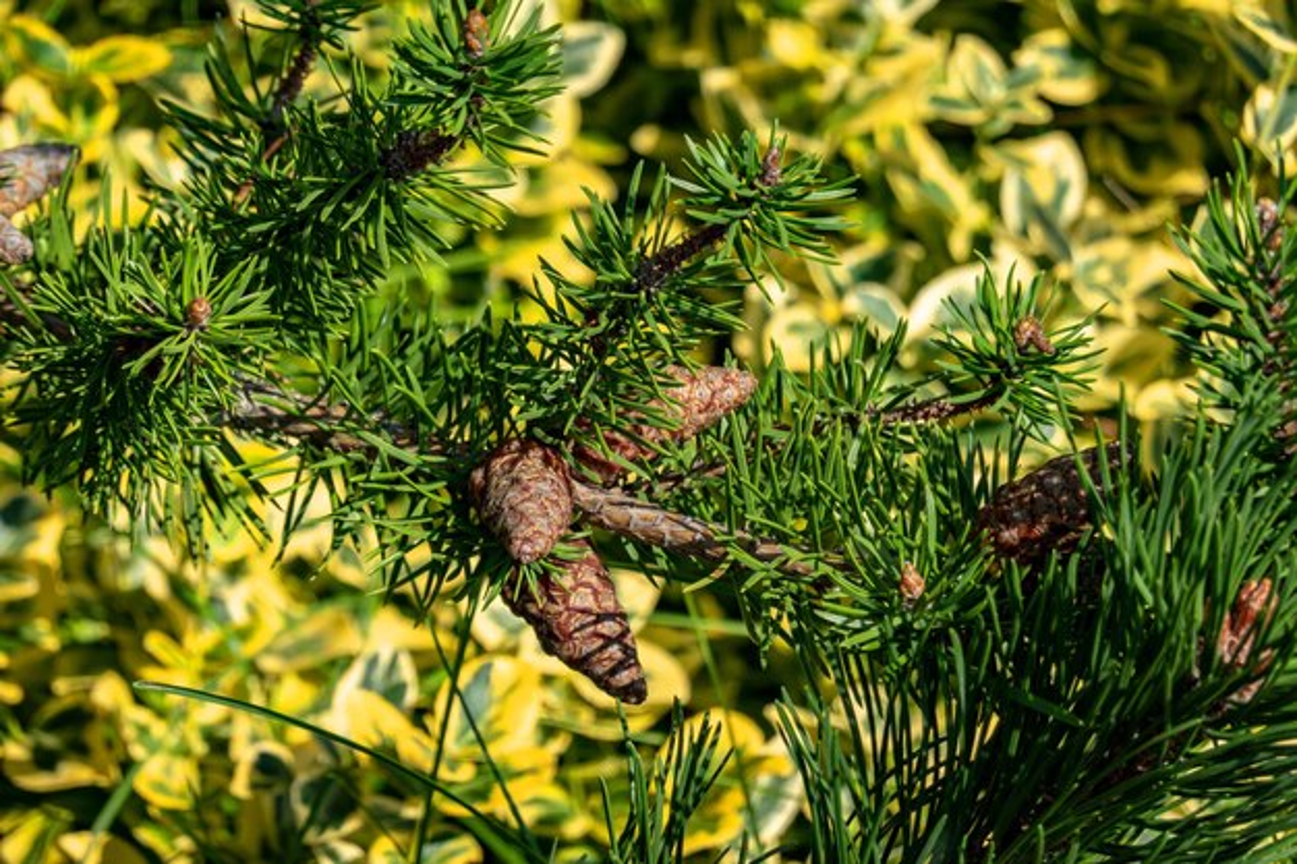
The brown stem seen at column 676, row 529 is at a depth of 0.55 meters.
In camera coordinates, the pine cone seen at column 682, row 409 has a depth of 0.55 meters.
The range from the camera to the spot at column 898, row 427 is 0.58 meters.
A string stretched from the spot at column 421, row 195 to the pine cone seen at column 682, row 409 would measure 0.08 meters.
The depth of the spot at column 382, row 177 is 0.54 meters.
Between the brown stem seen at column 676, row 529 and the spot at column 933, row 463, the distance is 0.07 meters.
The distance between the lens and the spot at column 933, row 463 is 0.57 meters.
